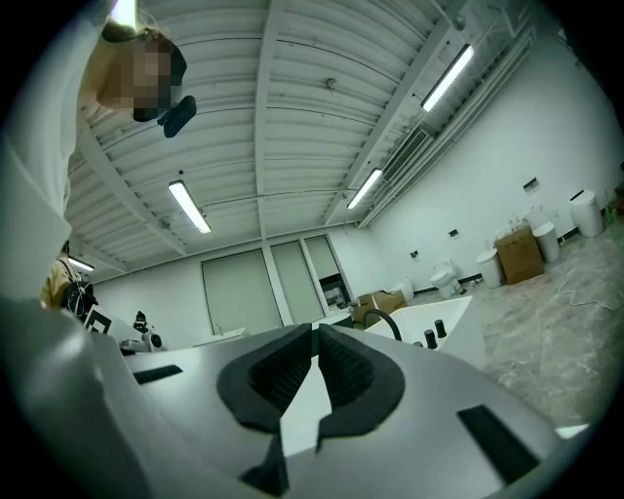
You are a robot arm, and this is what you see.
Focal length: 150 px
[request] Could you estimate how far pixel <409, 125> is from the camera?
[reply] The depth is 181 cm.
[request] Could you estimate how far pixel <267, 262> is from the camera?
[reply] The depth is 350 cm.
[request] Could you estimate how far pixel <437, 204> is from the camera?
[reply] The depth is 256 cm.
[request] Could you estimate how far pixel <239, 185> is from the camera?
[reply] The depth is 207 cm.
[request] Could you estimate how far pixel <427, 287> is from the camera?
[reply] The depth is 316 cm.
